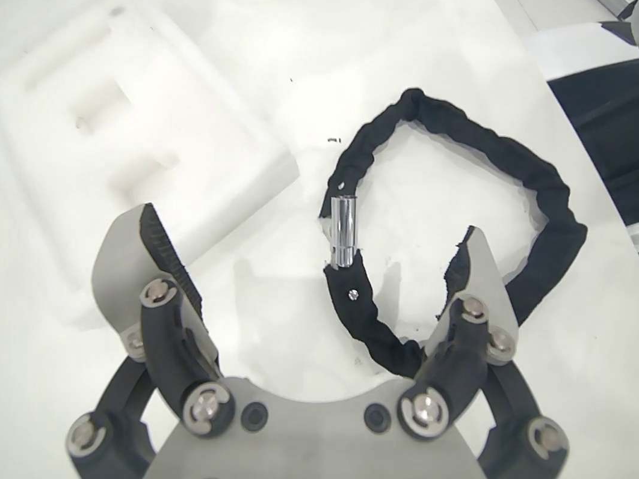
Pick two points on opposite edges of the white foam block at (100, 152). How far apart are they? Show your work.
Physical size ≈ 20.2 cm
Edge pixels: (13, 211), (218, 73)
Size in pixels = √((218 − 13)² + (211 − 73)²) = 247 px
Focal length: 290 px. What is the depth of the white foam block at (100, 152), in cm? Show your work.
Distance = focal length × physical size / size in pixels = 290 × 20.2 / 247 = 23.7 cm
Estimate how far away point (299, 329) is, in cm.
21.6
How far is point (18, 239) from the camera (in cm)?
24.4
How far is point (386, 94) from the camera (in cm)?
26.7
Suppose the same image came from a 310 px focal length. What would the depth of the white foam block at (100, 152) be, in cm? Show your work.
Distance = focal length × physical size / size in pixels = 310 × 20.2 / 247 = 25.4 cm
